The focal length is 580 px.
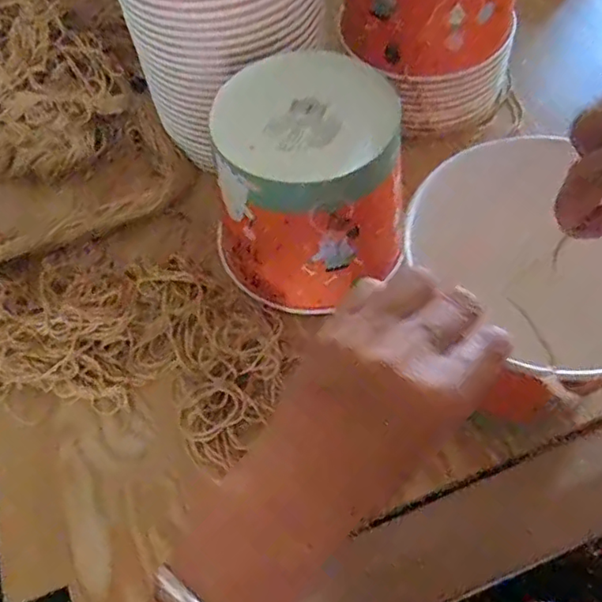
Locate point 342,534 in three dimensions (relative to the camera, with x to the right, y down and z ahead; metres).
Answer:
(0.028, 0.159, 0.396)

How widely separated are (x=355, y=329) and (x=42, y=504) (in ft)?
0.951

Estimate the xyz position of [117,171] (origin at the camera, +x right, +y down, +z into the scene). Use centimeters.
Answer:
(-17.2, -12.1, 54.4)

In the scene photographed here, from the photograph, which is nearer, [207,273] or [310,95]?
[310,95]

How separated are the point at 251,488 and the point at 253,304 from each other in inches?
5.71

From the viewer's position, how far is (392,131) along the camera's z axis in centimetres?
39.5

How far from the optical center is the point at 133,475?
41.5cm

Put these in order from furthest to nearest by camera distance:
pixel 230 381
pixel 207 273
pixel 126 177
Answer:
pixel 126 177 → pixel 207 273 → pixel 230 381

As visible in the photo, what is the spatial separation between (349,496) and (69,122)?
41.3 cm

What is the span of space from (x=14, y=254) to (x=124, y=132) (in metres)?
0.165

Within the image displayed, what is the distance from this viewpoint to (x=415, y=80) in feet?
1.684

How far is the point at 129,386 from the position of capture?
17.52 inches

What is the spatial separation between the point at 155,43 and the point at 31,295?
23.5 cm

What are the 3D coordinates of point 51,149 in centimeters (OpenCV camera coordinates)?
(-23.4, -14.2, 54.4)

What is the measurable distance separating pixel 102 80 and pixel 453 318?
44.1 centimetres

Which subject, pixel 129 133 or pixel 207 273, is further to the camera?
pixel 129 133

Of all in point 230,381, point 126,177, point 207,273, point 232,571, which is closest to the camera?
point 232,571

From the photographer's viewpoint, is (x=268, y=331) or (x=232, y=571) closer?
(x=232, y=571)

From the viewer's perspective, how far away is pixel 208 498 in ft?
1.316

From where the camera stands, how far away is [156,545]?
1.271ft

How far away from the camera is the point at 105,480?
416 mm

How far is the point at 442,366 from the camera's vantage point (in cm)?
24.6

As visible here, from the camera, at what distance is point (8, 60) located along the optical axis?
50.7 cm
